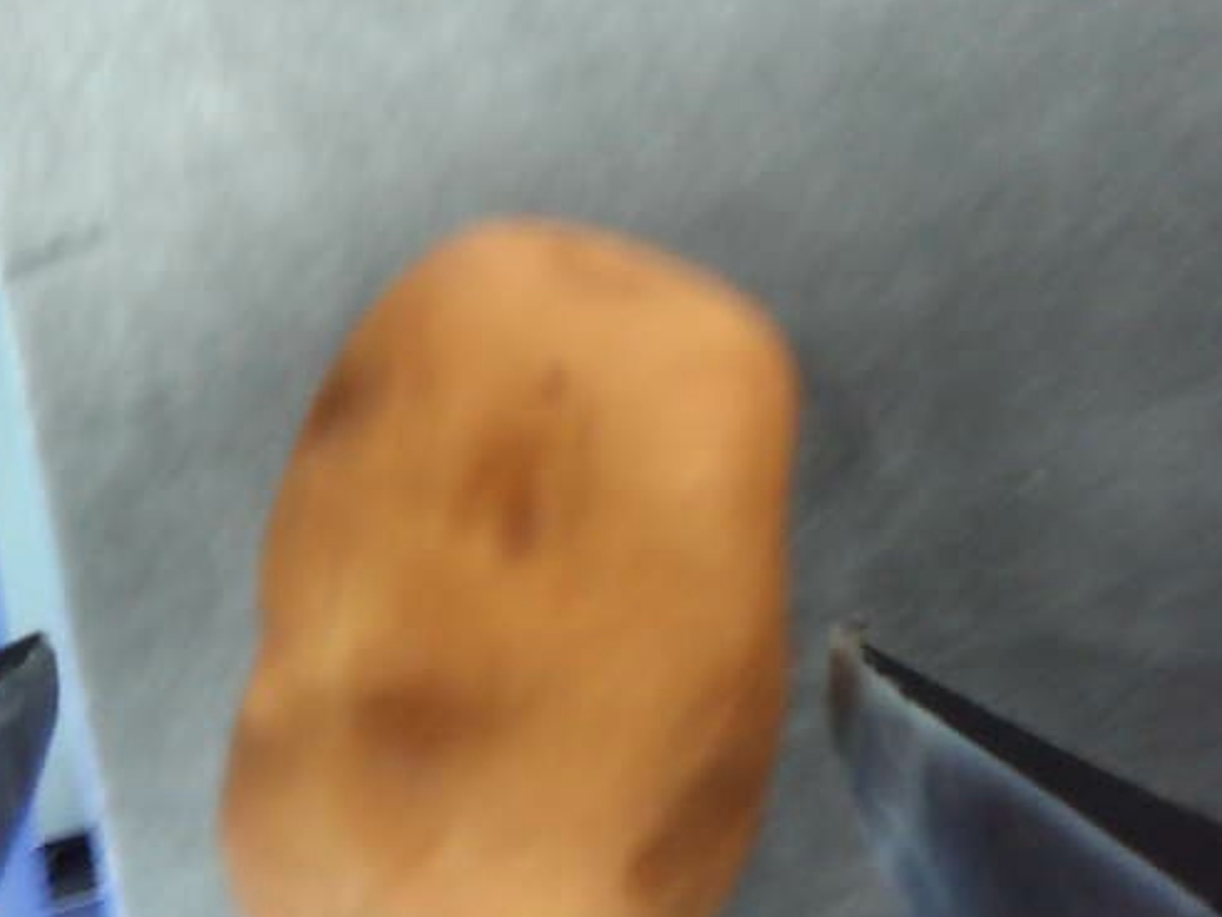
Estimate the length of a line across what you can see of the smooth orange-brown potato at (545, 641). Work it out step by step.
Physical size ≈ 5.6 cm
Endpoints: (261, 595), (783, 681)
Size in pixels = √((783 - 261)² + (681 - 595)²) = 529 px
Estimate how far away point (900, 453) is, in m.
0.15
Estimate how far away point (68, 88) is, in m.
0.20
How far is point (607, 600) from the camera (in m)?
0.10
